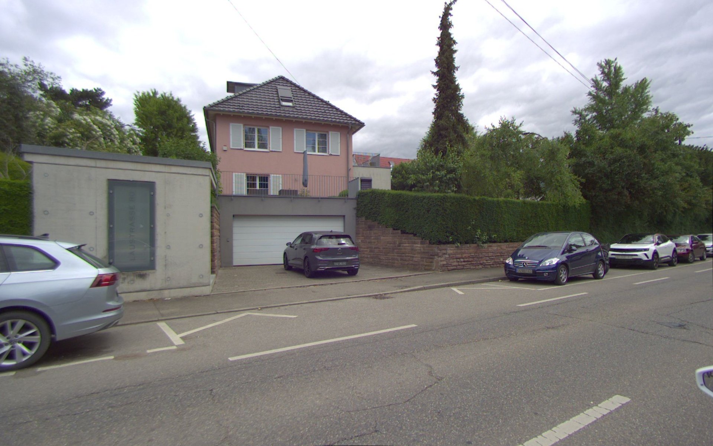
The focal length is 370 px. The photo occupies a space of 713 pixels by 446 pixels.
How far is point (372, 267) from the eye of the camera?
45.5 ft

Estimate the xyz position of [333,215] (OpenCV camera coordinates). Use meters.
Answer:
(-1.20, -0.46, 17.20)

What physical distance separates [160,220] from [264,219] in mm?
8006

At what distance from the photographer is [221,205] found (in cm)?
1529

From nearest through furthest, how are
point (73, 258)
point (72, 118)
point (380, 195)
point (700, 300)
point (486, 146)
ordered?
point (73, 258), point (700, 300), point (380, 195), point (486, 146), point (72, 118)

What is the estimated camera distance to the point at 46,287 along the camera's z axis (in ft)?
13.8

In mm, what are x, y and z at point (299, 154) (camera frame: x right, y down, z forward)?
(-3694, -4260, 22807)

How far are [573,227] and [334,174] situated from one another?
46.0 ft

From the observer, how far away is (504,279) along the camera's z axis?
11.5m

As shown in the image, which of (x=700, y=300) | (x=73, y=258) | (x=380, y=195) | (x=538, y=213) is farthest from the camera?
(x=538, y=213)

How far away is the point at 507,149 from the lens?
61.5ft

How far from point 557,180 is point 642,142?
6.65m

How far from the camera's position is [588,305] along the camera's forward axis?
23.9 ft

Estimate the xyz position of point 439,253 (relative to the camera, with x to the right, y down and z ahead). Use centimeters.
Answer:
(292, 96, 1327)

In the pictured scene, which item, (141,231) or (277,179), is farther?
(277,179)

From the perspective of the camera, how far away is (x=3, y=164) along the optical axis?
363 inches

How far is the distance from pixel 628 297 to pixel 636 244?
9.64 metres

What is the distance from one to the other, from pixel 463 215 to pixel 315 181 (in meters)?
11.6

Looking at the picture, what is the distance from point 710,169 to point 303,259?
36785 mm

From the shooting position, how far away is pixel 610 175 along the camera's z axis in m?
18.8

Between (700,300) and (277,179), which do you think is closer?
(700,300)

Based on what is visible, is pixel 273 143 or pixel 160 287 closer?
pixel 160 287

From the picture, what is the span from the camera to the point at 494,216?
49.8ft
